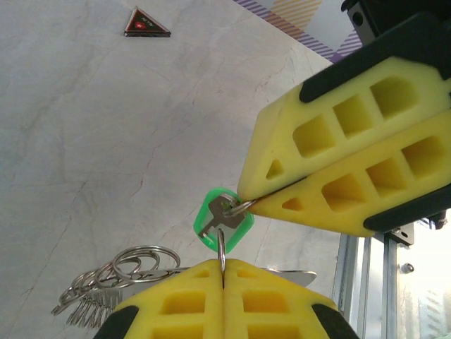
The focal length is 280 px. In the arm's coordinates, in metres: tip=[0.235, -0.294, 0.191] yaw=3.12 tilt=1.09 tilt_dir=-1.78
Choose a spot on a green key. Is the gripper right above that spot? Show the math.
Green key: pixel (225, 220)
Spot straight below the gripper: (153, 325)
Gap right in the picture ≈ -0.002 m
Gap up in the picture ≈ 0.017 m
Picture right, in the arm's axes = (cos(yaw), sin(yaw)) = (cos(3.12), sin(3.12)) = (-1.000, 0.022)
Picture up, in the arm's axes = (-sin(yaw), cos(yaw)) = (-0.022, -1.000)
Move = gap right * picture right + gap up * picture up = -0.002 * (-1.000, 0.022) + 0.017 * (-0.022, -1.000) = (0.002, -0.017) m
New position = tip + move = (0.235, -0.294) + (0.002, -0.017) = (0.237, -0.311) m
Distance to move = sqrt(0.002^2 + (-0.017)^2) = 0.017 m
Lined up (within 0.02 m)? 0.017 < 0.02, so yes
